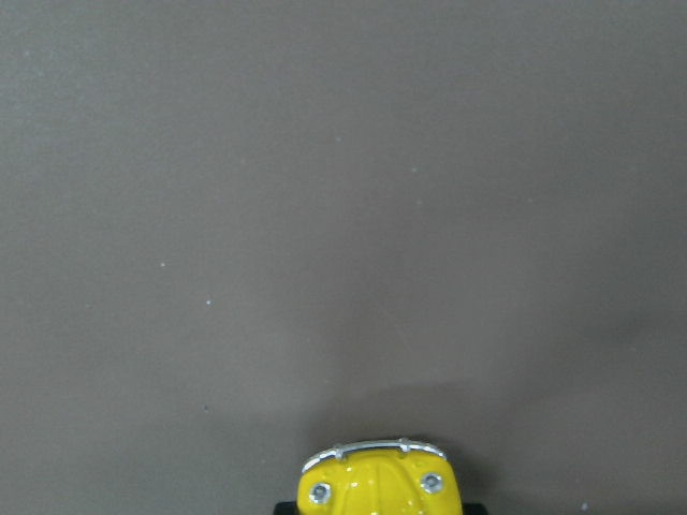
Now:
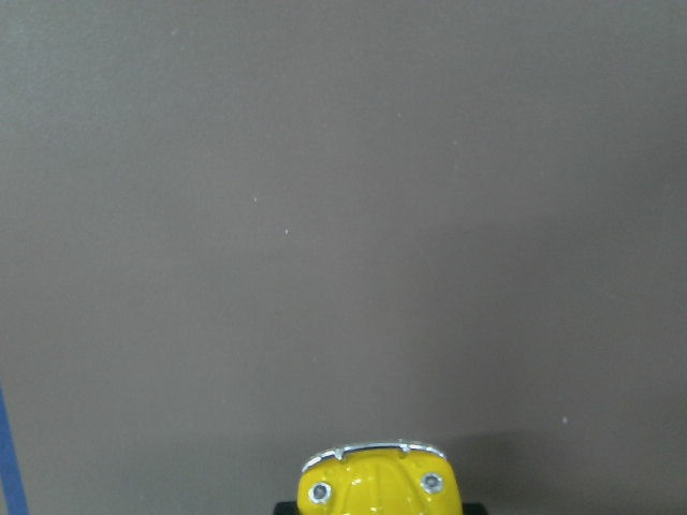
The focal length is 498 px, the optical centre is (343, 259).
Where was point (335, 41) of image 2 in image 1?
[240, 59]
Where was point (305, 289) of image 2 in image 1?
[248, 397]
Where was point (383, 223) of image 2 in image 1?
[341, 300]
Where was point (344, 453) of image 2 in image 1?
moved
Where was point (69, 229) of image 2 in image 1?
out of view
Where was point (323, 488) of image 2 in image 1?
moved
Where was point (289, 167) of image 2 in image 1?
[202, 240]
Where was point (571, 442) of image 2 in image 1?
out of view
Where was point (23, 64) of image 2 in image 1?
out of view
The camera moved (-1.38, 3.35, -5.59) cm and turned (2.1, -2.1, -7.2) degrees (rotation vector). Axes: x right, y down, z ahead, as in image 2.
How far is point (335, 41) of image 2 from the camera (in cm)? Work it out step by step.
Match in image 1: (240, 59)
Lens distortion: small
Without the rotation = (240, 59) rotated by (-2.1, 2.1, 7.2) degrees = (284, 71)
Parallax in x = 284 - 335 = -51 px
Pixels from centre = 284 - 343 = -59 px
Depth = (focal length * move right - pixels from centre * move ahead) / parallax = (498 * (-1.38) - (-59) * (-5.59)) / (-51) = (-687.24 - 329.81) / (-51) = -1017.05 / (-51) = 19.9 cm
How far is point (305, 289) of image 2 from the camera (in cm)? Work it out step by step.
Match in image 1: (248, 397)
Lens distortion: small
Without the rotation = (248, 397) rotated by (-2.1, 2.1, 7.2) degrees = (248, 404)
Parallax in y = 404 - 289 = 115 px
Pixels from centre = 404 - 259 = 145 px
Depth = (focal length * move down - pixels from centre * move ahead) / parallax = (498 * 3.35 - 145 * (-5.59)) / 115 = (1668.3 - (-810.55)) / 115 = 2478.85 / 115 = 21.6 cm
